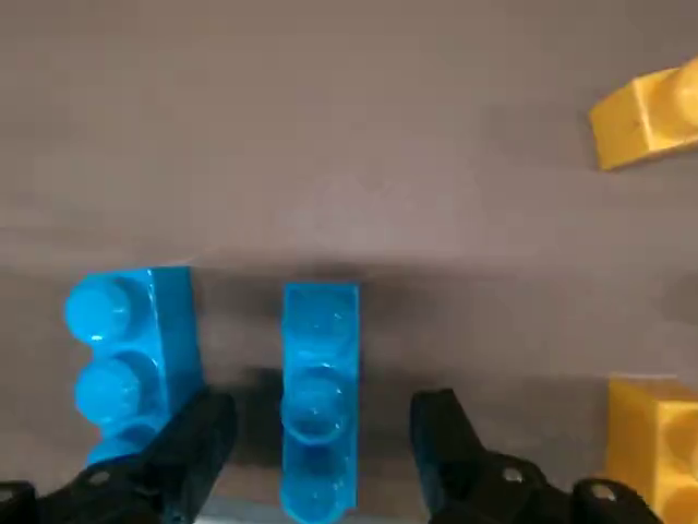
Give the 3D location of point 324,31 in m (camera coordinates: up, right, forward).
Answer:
(0.118, -0.014, 0.211)

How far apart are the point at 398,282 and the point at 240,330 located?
0.274 ft

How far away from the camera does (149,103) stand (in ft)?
0.702

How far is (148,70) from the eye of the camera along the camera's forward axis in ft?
0.702

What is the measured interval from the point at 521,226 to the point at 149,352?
0.593ft

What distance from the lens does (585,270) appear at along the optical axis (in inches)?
8.18

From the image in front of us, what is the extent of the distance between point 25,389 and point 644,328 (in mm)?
317

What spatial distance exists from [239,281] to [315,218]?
0.050 m

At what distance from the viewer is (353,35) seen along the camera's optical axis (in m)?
0.210

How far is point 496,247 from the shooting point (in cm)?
20.9

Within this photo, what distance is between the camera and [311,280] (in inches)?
8.36

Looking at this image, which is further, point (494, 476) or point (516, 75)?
point (516, 75)

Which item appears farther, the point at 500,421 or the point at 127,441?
the point at 500,421

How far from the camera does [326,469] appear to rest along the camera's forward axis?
161 mm

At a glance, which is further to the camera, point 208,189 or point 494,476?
point 208,189

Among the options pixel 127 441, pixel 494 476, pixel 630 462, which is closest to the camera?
pixel 494 476

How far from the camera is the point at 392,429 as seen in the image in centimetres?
21.2

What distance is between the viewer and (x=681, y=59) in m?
0.205

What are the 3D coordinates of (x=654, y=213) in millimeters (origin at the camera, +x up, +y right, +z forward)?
(26, 149, 206)

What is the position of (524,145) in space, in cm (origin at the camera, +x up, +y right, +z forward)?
(6.0, 8.5, 20.8)

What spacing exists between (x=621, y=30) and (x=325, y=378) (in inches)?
8.59

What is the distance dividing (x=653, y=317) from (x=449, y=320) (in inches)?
3.97

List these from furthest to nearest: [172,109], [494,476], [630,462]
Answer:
[172,109] → [630,462] → [494,476]
